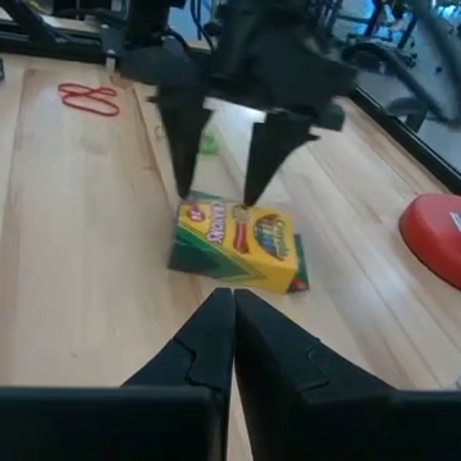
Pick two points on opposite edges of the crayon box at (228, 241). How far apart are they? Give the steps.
Real span ≈ 9.7 cm
Edge pixels: (175, 231), (297, 254)
Span in pixels = √((297 − 175)² + (254 − 231)²) = 124 px
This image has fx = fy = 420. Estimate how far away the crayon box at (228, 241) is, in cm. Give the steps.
Depth = focal length × real span / span in pixels = 420 × 9.7 / 124 = 32.9 cm
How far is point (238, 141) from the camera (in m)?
0.51
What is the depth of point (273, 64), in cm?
28.3
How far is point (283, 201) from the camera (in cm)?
42.8
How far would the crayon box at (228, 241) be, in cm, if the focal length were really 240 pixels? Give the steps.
Depth = focal length × real span / span in pixels = 240 × 9.7 / 124 = 18.8 cm
